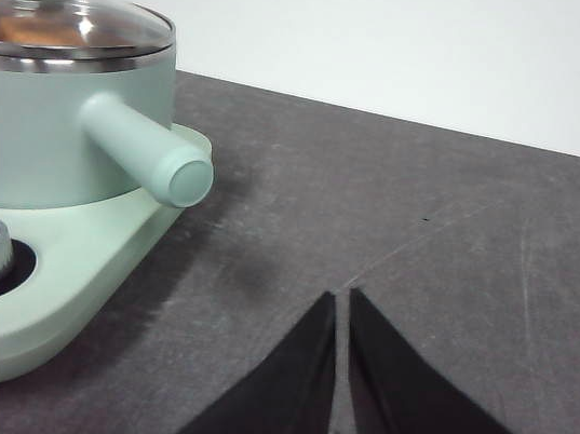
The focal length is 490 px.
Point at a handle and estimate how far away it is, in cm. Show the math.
Position in the image: (176, 173)
Opposite edges: (125, 170), (165, 128)
Apparent size = √((165 - 125)² + (170 - 128)²) = 58 px
True size ≈ 2.8 cm
Depth = focal length × true size / apparent size = 490 × 2.8 / 58 = 23.7 cm
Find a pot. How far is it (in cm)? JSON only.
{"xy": [80, 63], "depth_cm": 25.3}
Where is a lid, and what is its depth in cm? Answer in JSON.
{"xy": [42, 18], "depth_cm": 26.3}
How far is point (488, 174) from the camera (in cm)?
60.1
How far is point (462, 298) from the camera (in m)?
0.37
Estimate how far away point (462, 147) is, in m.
0.67
